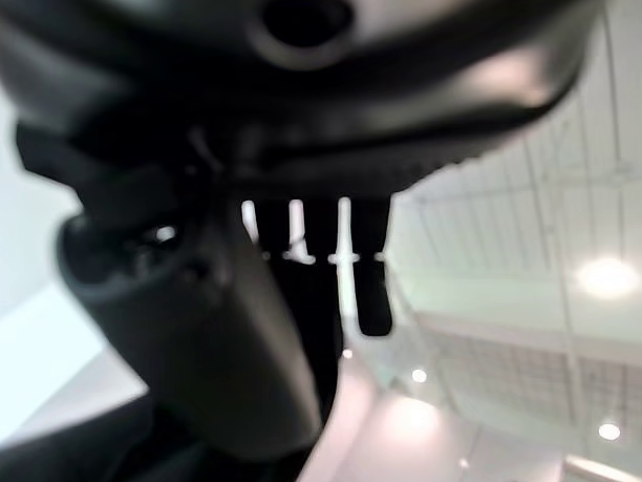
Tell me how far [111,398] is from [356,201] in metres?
0.41

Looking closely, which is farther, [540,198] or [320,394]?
[540,198]

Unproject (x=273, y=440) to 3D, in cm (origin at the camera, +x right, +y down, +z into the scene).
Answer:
(-1.1, 4.6, 7.2)

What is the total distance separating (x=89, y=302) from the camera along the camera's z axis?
5.1 centimetres

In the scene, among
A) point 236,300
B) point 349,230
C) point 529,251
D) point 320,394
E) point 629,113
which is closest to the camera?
point 236,300

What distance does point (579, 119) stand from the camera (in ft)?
4.92

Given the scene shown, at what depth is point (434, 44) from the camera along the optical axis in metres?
0.05

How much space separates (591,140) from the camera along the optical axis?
59.77 inches

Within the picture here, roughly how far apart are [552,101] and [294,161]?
0.172 ft

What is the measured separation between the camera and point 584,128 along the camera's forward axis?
1511 millimetres

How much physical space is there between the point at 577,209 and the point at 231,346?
2.17 metres

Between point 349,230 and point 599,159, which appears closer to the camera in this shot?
point 349,230

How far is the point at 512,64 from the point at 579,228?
7.238 feet

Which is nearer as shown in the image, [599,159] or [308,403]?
[308,403]

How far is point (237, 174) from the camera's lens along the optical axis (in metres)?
0.06

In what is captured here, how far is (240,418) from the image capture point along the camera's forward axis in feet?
0.22

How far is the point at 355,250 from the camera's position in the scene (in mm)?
125

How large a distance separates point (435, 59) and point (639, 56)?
1.87 m

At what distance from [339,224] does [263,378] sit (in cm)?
6.5

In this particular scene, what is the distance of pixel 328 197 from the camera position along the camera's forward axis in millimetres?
71

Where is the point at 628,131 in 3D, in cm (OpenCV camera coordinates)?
(136.3, -48.2, 141.8)

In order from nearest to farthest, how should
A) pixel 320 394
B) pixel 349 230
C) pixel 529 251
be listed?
pixel 320 394 → pixel 349 230 → pixel 529 251

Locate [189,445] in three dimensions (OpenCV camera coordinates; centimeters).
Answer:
(-3.0, 4.6, 7.0)
